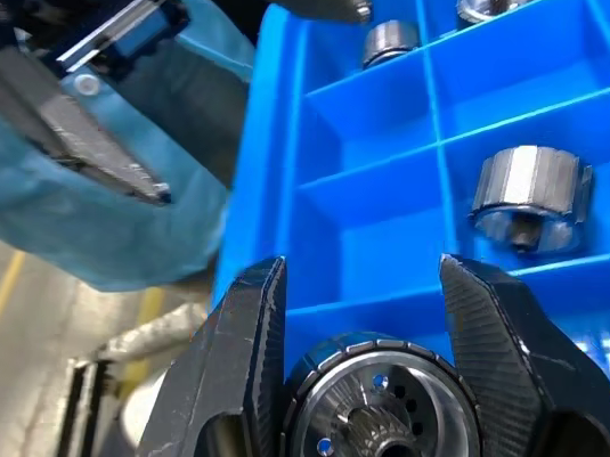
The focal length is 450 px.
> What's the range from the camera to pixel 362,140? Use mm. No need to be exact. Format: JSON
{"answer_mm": 202}
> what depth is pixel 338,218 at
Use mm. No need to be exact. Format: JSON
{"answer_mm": 178}
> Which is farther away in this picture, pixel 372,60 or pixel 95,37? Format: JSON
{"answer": "pixel 372,60"}
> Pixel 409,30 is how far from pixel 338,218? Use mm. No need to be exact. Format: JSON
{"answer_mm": 87}
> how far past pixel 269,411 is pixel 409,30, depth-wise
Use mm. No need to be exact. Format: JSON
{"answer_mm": 121}
